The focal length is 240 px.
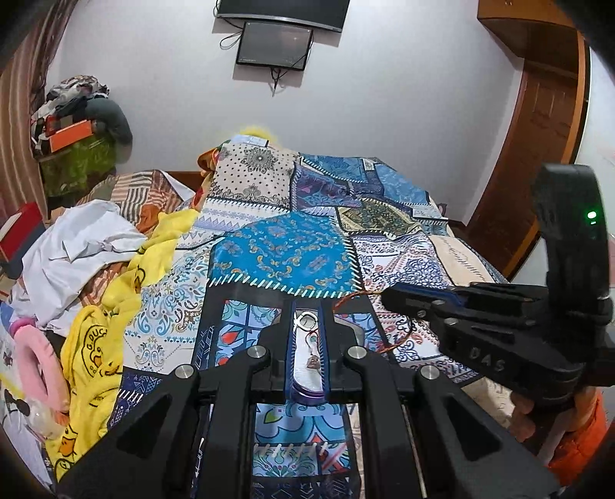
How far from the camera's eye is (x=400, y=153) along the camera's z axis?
1.580 meters

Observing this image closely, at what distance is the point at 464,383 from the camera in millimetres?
173

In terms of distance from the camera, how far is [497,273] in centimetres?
42.5

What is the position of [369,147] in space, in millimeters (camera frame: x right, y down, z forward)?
(430, -710, 1527)

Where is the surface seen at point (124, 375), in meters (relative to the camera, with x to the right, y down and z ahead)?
(-0.232, 0.163, 0.196)

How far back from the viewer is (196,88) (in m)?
1.079

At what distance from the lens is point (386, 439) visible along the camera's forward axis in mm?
42

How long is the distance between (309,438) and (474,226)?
8.050 feet

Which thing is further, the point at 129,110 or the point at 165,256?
the point at 129,110

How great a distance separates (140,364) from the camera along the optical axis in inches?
8.43

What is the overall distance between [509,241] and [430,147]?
102.5 centimetres

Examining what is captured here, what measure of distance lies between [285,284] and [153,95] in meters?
1.553

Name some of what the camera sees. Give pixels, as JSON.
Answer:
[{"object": "dish", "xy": [305, 368]}, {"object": "door", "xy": [538, 127]}, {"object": "earring", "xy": [305, 320]}]

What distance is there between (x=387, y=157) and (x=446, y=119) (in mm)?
620

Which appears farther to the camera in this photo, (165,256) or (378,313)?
(165,256)

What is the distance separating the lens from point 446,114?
1.385 m

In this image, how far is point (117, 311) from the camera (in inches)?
12.72

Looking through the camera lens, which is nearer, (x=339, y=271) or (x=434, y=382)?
(x=434, y=382)
